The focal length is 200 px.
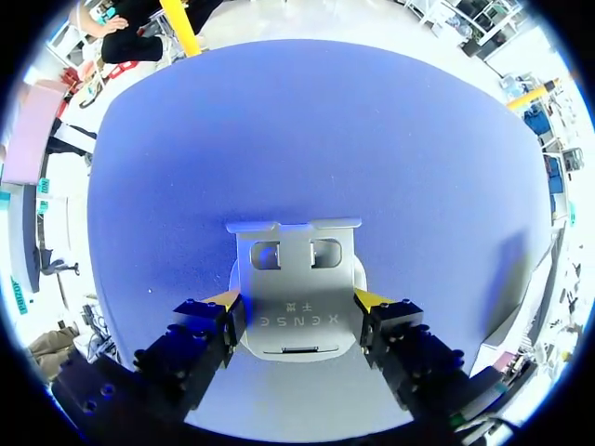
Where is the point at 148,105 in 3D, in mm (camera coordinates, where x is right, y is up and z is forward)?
(-162, 121, 137)

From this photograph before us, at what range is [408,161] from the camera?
0.519 ft

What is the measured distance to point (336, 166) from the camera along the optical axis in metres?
0.151

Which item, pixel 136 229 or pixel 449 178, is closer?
pixel 136 229

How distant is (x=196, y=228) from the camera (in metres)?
0.140

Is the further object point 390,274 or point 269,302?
point 390,274

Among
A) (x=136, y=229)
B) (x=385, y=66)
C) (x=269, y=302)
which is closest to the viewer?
(x=269, y=302)

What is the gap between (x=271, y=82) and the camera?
149 mm

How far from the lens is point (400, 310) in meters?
0.065

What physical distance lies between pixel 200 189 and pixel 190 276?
7.2 cm

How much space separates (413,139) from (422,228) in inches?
3.43

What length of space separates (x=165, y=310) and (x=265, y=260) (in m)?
0.130

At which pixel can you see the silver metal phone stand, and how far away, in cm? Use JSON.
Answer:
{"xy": [296, 280], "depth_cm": 8.8}

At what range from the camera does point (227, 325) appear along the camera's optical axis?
0.072 metres

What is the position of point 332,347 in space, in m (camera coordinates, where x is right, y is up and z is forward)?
(0.019, -0.072, 0.091)

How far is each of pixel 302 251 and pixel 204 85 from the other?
0.181 m

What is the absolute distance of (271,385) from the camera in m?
0.140

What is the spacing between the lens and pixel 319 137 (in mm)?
151
